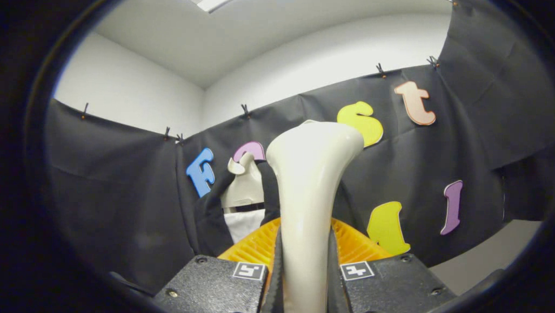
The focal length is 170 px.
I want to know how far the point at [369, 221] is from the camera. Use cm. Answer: approximately 57.2cm
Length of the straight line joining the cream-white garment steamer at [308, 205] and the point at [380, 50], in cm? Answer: approximately 134.6cm
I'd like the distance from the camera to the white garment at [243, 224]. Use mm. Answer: approximately 328mm
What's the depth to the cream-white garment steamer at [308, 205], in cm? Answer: approximately 10.9cm
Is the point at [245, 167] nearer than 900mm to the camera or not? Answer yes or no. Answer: yes
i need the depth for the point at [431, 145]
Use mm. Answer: approximately 529mm
